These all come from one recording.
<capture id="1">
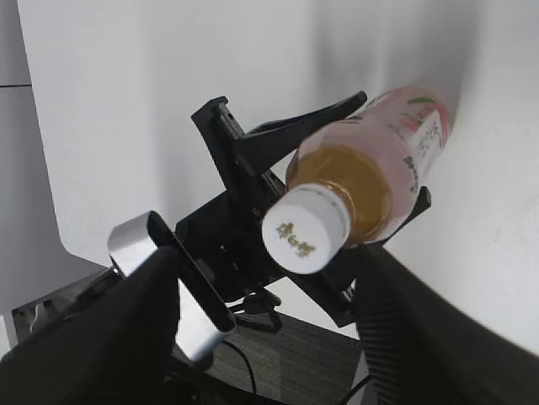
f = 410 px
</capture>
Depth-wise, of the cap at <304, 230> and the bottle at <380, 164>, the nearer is the cap.
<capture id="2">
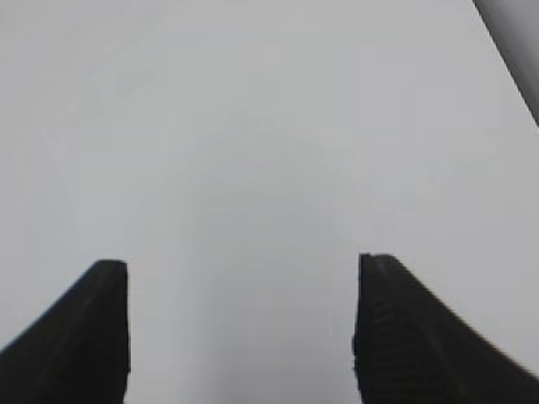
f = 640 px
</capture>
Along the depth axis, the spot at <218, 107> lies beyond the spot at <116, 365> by 13.3 in.
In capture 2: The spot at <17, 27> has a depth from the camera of 18.9 in.
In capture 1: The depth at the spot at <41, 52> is 23.9 in.
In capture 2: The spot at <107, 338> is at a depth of 4.0 in.
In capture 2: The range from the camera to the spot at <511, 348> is 14.4 in.
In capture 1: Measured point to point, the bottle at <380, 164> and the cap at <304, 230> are 1.8 in apart.
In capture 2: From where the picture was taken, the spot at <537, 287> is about 15.2 in away.
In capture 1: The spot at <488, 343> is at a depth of 2.8 in.
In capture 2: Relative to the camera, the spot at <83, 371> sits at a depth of 3.5 in.
